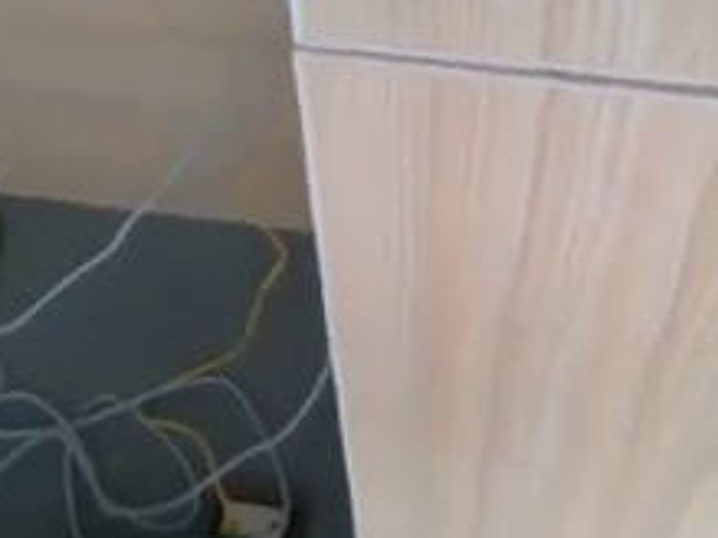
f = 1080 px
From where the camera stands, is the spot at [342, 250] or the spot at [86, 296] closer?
the spot at [342, 250]
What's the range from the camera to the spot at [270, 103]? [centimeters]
116.8 cm
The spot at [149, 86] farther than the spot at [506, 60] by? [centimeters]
86.8 cm
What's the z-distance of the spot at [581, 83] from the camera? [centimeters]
31.8 cm
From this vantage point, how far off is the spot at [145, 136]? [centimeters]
126.1 cm
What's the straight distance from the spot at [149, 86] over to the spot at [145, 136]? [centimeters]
9.2 cm
